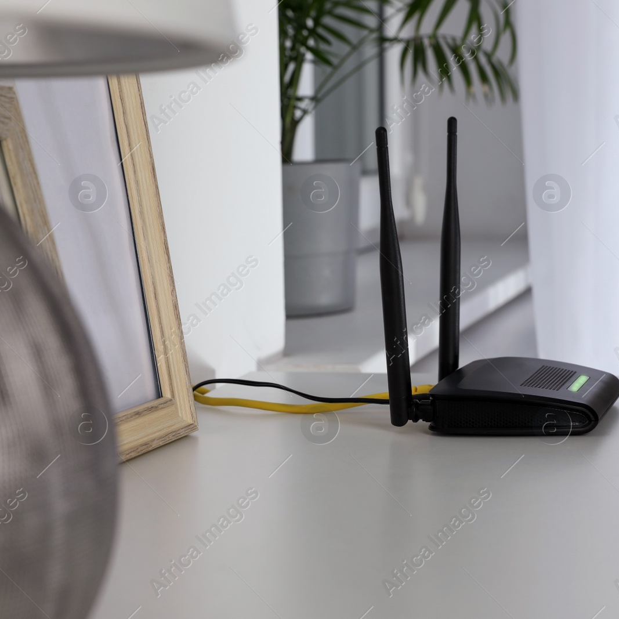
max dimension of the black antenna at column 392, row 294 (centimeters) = 17
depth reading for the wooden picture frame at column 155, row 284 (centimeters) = 66
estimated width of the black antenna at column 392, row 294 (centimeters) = 1
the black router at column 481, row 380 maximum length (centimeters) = 20
